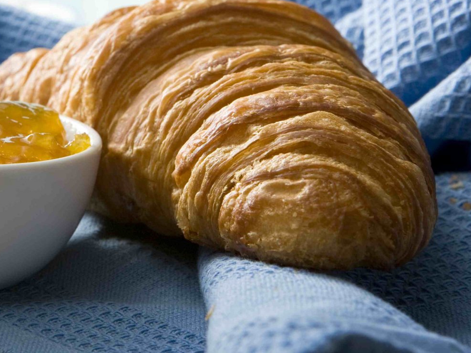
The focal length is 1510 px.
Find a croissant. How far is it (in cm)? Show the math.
Position in the image: (238, 127)
Edges: (14, 55), (435, 208)
Span in pixels = √((435 - 14)² + (208 - 55)²) = 448 px
True span ≈ 12.9 cm
Depth = focal length × true span / span in pixels = 1510 × 12.9 / 448 = 43.5 cm
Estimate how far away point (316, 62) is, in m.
0.449
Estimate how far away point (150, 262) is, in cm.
45.1
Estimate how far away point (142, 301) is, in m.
0.421
